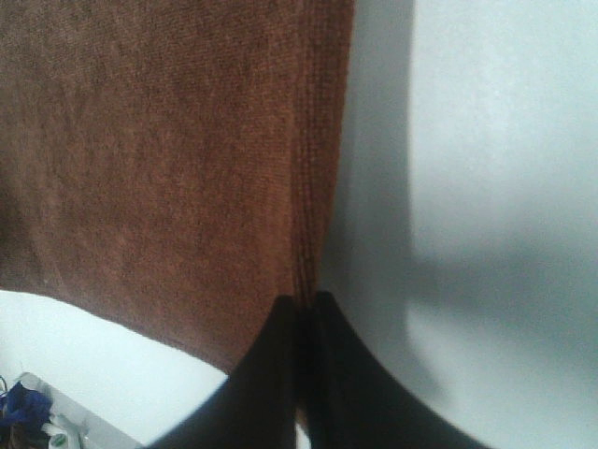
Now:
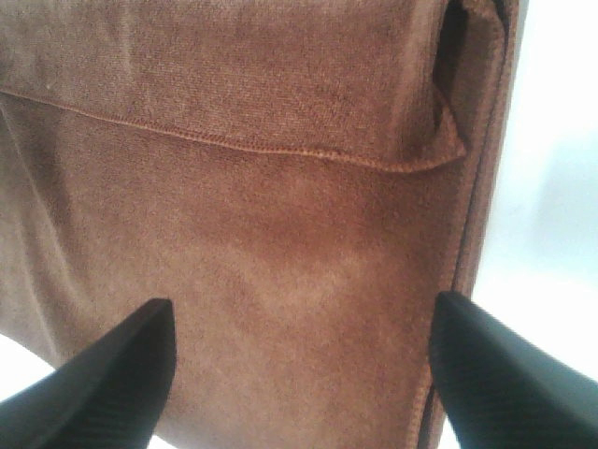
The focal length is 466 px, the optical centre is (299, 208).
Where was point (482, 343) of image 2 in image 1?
on the gripper
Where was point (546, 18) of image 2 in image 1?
out of view
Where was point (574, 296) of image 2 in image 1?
out of view
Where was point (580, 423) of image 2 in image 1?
on the gripper
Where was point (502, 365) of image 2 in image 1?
on the gripper
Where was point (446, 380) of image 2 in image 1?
on the gripper
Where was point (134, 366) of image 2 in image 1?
on the gripper
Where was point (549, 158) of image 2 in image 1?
out of view
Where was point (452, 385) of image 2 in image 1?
on the gripper
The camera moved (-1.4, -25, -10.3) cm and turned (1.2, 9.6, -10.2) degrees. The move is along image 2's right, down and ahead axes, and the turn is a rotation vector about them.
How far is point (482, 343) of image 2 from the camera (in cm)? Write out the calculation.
Match in image 1: it moves with the camera, so can't triangulate
Depth ~ 9.2 cm
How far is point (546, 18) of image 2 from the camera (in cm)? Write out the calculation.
Match in image 1: out of view, so can't triangulate
Depth ~ 15.4 cm
